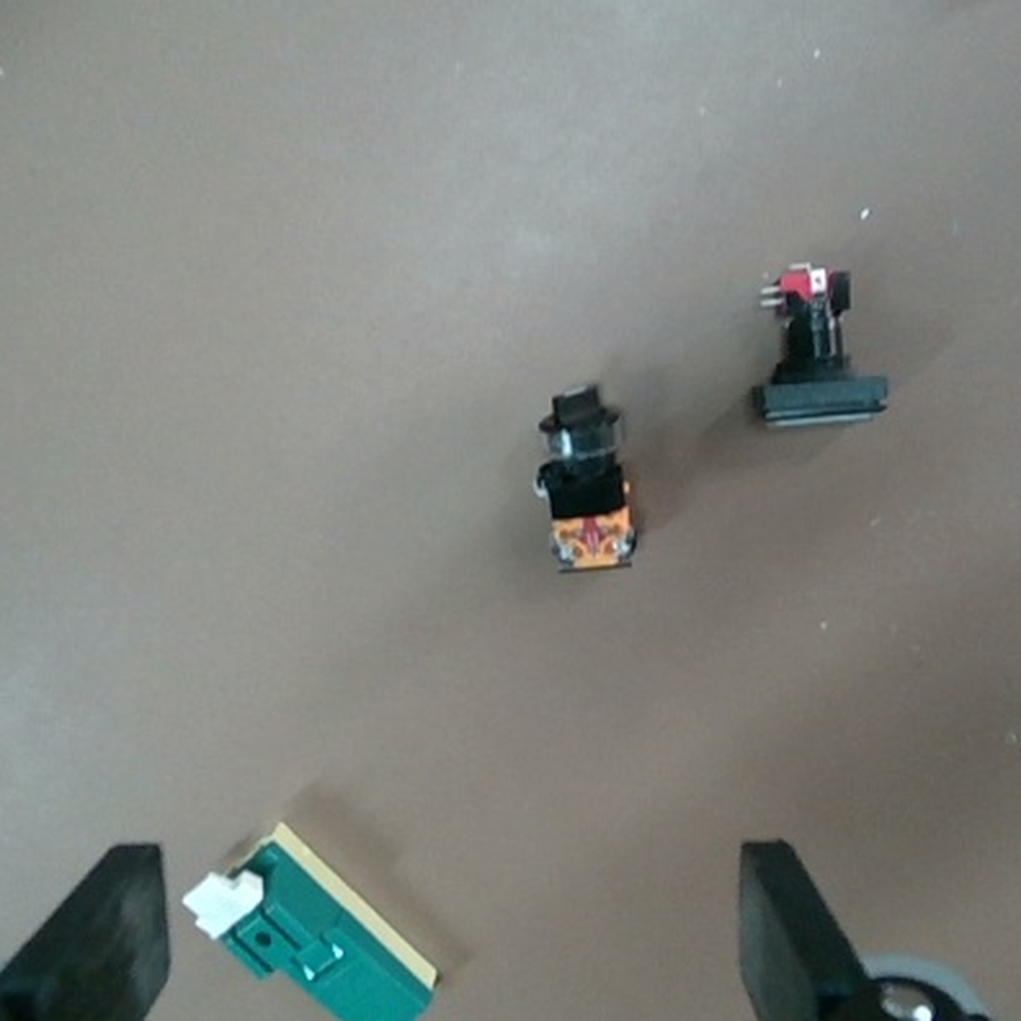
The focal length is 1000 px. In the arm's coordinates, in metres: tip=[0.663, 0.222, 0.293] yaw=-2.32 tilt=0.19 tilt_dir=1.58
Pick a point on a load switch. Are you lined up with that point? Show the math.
Load switch: pixel (315, 934)
Going straight down, the gripper lands at: (571, 495)
Offset right in the picture ≈ -0.125 m
Offset up in the picture ≈ -0.221 m
Picture right, in the arm's axes = (cos(yaw), sin(yaw)) = (cos(-2.32), sin(-2.32)) = (-0.681, -0.732)
Picture up, in the arm's axes = (-sin(yaw), cos(yaw)) = (0.732, -0.681)
Move = offset right × picture right + offset up × picture up = -0.125 × (-0.681, -0.732) + (-0.221) × (0.732, -0.681) = (-0.077, 0.242) m
Goal = tip + move = (0.663, 0.222) + (-0.077, 0.242) = (0.586, 0.464) m
Distance to move = √((-0.077)² + 0.242²) = 0.254 m
Lined up (within 0.02 m)? 0.254 ≥ 0.02, so no
